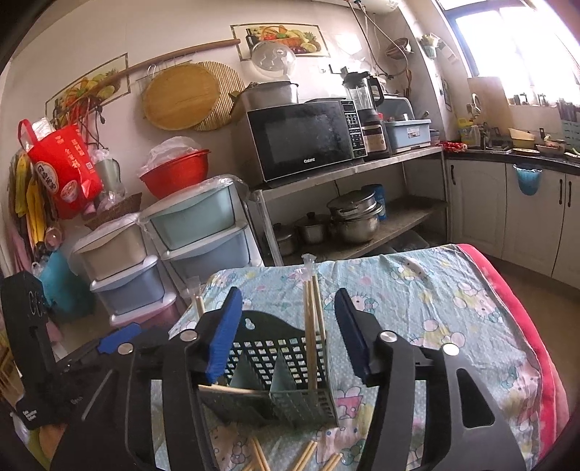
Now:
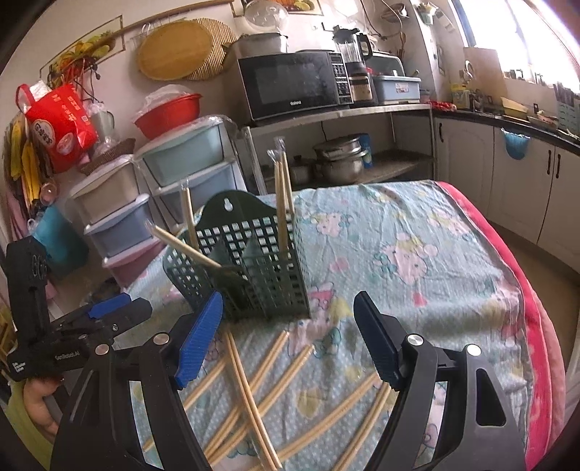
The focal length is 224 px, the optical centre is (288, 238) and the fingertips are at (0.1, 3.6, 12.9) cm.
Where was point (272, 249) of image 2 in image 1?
[298, 363]
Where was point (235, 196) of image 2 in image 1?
[257, 317]
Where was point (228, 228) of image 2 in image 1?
[250, 344]
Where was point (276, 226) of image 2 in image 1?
[304, 347]
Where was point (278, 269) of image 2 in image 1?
[305, 386]
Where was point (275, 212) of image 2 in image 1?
[303, 334]
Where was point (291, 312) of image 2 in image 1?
[319, 422]
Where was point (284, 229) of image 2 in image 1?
[313, 351]
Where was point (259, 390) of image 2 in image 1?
out of view
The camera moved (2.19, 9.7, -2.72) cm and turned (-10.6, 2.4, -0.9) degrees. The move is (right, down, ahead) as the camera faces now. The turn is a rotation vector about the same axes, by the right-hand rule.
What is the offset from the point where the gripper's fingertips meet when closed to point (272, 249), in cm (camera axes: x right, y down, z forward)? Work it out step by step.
Match in image 1: (298, 363)
Lens distortion: too large to triangulate
Estimated depth ≈ 30.9 cm
Right of the camera = (x - centre x) × depth / focal length = (272 - 288) × 30.9 / 224 = -2.2 cm
Down from the camera = (y - centre y) × depth / focal length = (249 - 238) × 30.9 / 224 = 1.5 cm
Offset = (right, down, depth) - fingertips = (-2.2, 1.5, 30.9) - (0.1, 3.6, 12.9) = (-2.3, -2.1, 18.0) cm
Would closing now pinch that exact spot? no
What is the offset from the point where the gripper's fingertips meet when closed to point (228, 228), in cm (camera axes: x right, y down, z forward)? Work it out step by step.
Match in image 1: (250, 344)
Lens distortion: too large to triangulate
Estimated depth ≈ 30.2 cm
Right of the camera ≈ -8.3 cm
Down from the camera ≈ -1.3 cm
Offset = (right, down, depth) - fingertips = (-8.3, -1.3, 30.2) - (0.1, 3.6, 12.9) = (-8.4, -4.9, 17.3) cm
Would closing now pinch that exact spot? no
